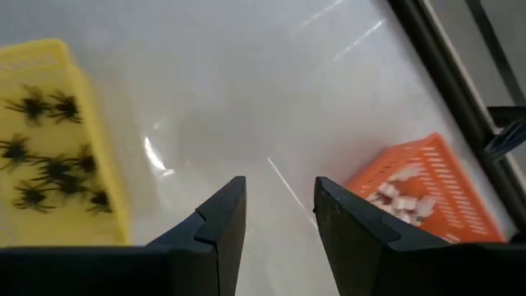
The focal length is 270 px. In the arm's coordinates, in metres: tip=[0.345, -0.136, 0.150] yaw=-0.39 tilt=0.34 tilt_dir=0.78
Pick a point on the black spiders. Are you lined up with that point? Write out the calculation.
Black spiders: at (49, 160)
Going straight down, the gripper lands at: (251, 158)
Offset right in the image: about -0.173 m
Offset up in the image: about 0.002 m
Image right, in the arm's axes = (cos(yaw), sin(yaw)) = (cos(-0.39), sin(-0.39)) = (0.925, -0.380)
Image up, in the arm's axes = (-sin(yaw), cos(yaw)) = (0.380, 0.925)
Move = offset right * image right + offset up * image up = -0.173 * (0.925, -0.380) + 0.002 * (0.380, 0.925) = (-0.159, 0.068) m
Goal = tip + move = (0.345, -0.136) + (-0.159, 0.068) = (0.186, -0.068) m
Length of the move = sqrt((-0.159)^2 + 0.068^2) = 0.173 m
Lined up (within 0.02 m)? 0.173 >= 0.02, so no
